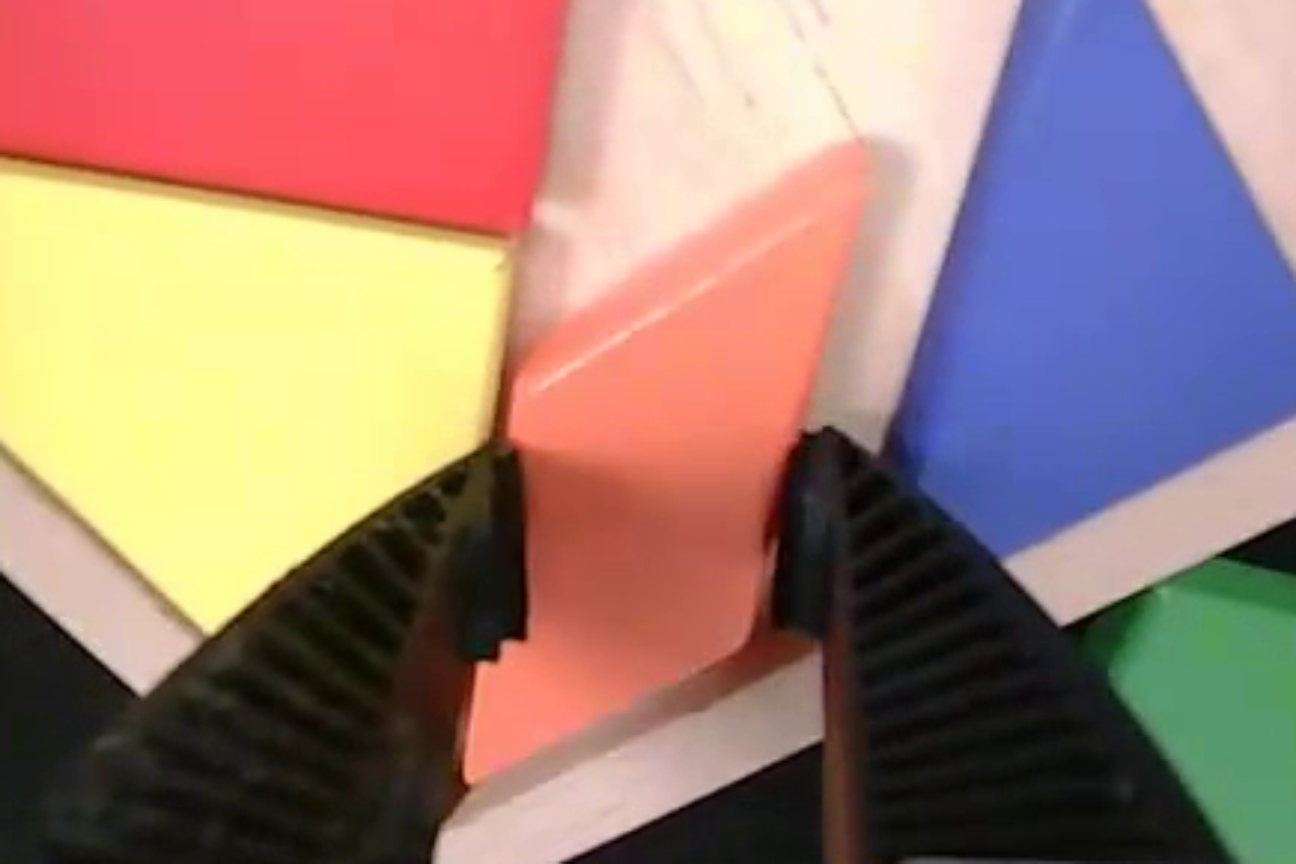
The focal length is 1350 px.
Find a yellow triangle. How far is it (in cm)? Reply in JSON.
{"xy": [171, 347], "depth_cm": 11.6}
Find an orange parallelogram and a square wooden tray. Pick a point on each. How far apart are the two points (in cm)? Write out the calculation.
Orange parallelogram: at (677, 391), depth ≈ 11.7 cm
Square wooden tray: at (1258, 64), depth ≈ 10.3 cm
Offset across the image ≈ 5.0 cm
Depth offset = 11.7 − 10.3 = 1.4 cm
Total distance = √(offset across the image² + depth offset²) = √(5.0² + 1.4²) = 5.2 cm
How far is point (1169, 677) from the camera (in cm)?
12.5
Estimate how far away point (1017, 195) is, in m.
0.107
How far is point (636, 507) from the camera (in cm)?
12.3
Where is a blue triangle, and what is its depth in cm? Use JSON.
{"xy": [1124, 242], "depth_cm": 10.9}
